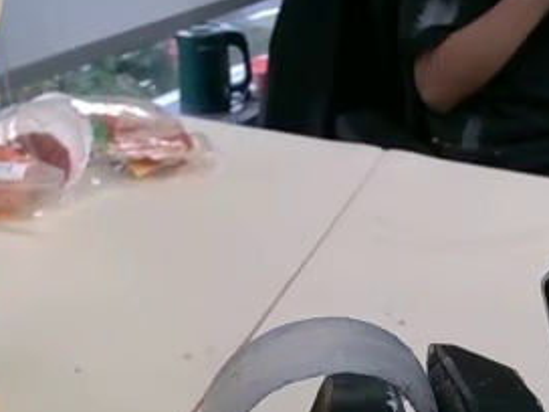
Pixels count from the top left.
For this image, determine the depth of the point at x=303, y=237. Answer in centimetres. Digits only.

61.8

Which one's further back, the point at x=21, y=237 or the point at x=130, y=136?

point at x=130, y=136

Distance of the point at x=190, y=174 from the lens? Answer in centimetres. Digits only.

70.9

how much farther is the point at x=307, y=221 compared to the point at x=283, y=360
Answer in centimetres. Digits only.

54.7

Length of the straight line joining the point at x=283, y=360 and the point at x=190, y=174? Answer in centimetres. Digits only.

62.2

